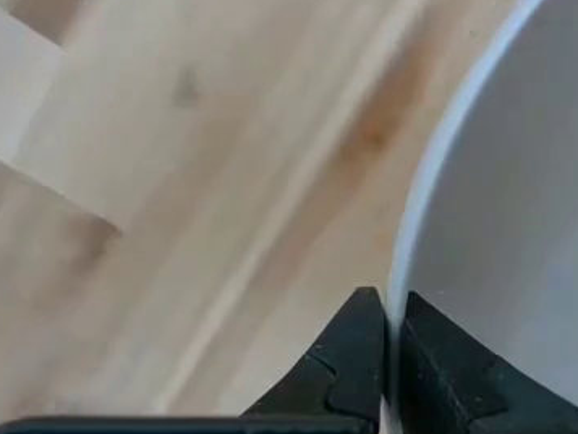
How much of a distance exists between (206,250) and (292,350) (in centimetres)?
4.7

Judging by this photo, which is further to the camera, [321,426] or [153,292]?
[153,292]

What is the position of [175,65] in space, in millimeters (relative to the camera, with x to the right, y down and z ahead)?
(-36, -49, 174)

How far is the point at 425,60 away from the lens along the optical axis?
0.180 m

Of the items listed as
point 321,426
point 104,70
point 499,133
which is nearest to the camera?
point 321,426

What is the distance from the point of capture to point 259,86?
17.7cm

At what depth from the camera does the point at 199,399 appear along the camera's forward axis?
18.6 cm

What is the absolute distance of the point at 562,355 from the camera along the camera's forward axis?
0.400ft

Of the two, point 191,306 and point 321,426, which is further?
point 191,306

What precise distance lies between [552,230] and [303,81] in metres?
0.096

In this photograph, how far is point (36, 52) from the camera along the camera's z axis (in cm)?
17.0

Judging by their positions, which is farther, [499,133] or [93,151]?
[93,151]

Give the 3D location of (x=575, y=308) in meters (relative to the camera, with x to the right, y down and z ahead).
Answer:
(0.070, 0.022, 0.121)

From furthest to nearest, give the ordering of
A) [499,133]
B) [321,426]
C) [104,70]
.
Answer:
[104,70]
[499,133]
[321,426]

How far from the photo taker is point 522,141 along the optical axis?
107 millimetres

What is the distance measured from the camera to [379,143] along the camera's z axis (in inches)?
7.16

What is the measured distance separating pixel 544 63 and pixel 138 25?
124 mm

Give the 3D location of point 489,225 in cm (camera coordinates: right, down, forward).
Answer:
(4.4, 0.2, 11.0)

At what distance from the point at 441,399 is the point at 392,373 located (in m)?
0.023

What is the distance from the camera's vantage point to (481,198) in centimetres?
10.7

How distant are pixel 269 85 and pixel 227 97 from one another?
1.5 centimetres

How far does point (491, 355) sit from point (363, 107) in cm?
12.2

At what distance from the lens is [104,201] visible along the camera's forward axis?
0.578 feet
